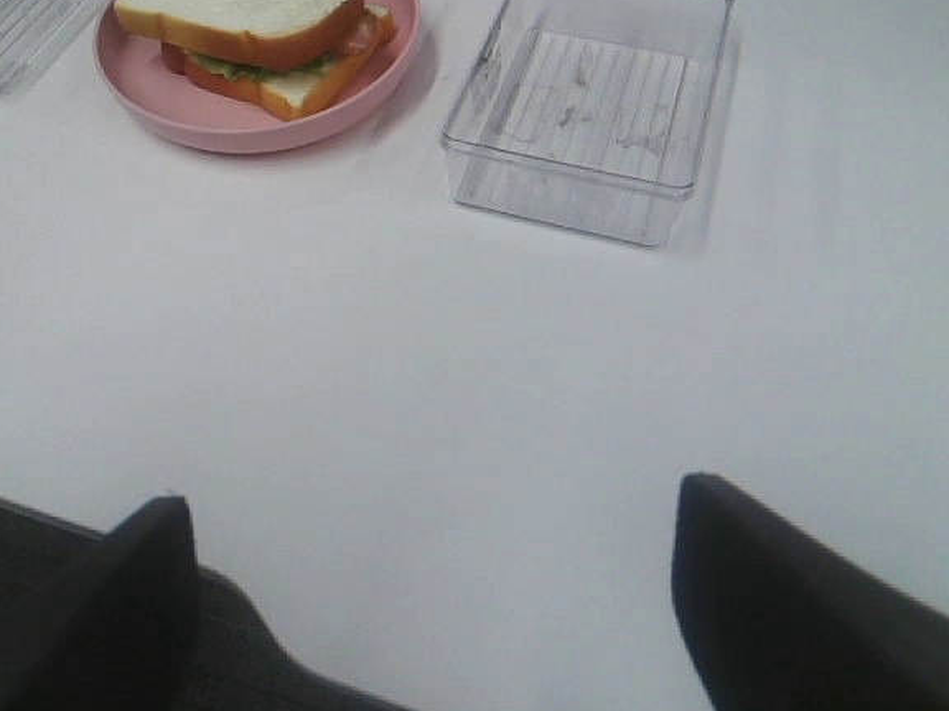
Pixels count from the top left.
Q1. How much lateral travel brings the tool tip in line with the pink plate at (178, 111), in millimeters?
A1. 140 millimeters to the left

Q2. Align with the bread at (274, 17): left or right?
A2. Left

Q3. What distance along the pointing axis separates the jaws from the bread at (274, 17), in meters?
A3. 0.404 meters

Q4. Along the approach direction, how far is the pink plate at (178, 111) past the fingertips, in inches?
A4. 16.5 inches

